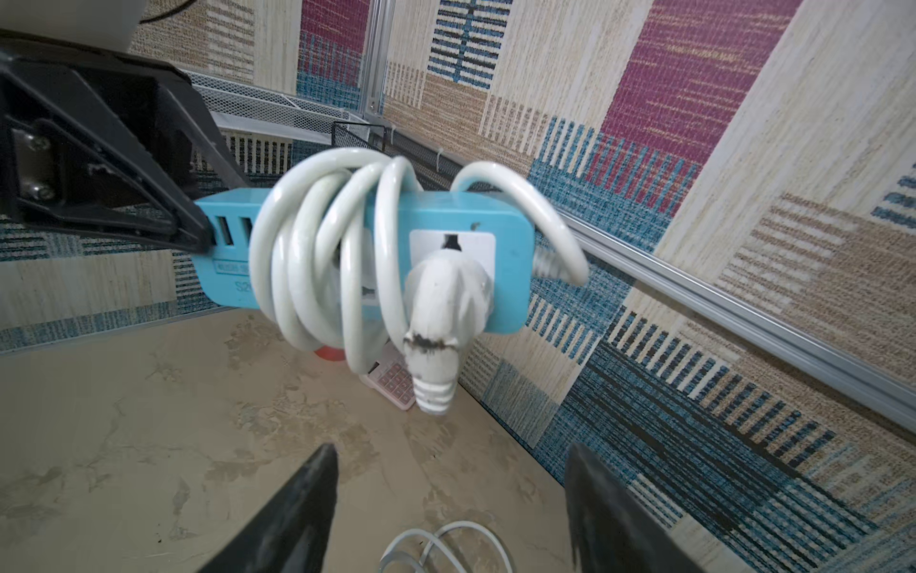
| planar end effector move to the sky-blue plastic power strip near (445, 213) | 0.004 m to the left, 0.054 m up |
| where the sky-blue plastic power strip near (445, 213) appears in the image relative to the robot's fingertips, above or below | above |
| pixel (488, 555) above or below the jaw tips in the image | below |
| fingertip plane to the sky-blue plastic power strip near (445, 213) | 0.065 m |
